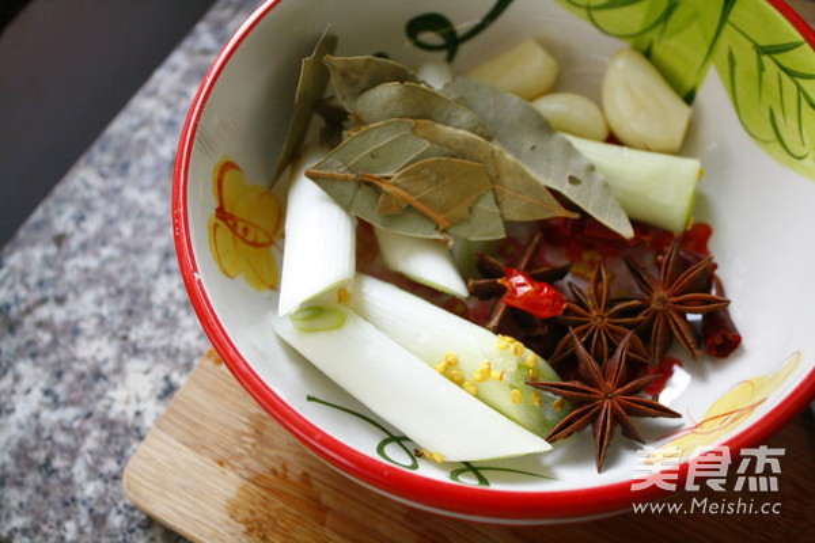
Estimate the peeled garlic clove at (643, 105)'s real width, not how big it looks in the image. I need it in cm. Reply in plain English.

The width across the peeled garlic clove at (643, 105) works out to 1.5 centimetres.

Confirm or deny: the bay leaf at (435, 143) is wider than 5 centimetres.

no

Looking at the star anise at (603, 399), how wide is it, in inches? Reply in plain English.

Measured across, the star anise at (603, 399) comes to 1.1 inches.

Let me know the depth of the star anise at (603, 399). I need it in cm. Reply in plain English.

Along the camera's viewing axis, the star anise at (603, 399) is 20.6 centimetres out.

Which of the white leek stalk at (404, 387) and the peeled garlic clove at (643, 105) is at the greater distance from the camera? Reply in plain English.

Of the white leek stalk at (404, 387) and the peeled garlic clove at (643, 105), the one farther from the camera is the peeled garlic clove.

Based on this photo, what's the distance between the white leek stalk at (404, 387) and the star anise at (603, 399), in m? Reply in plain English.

The estimated distance from the star anise at (603, 399) to the white leek stalk at (404, 387) is 0.038 metres.

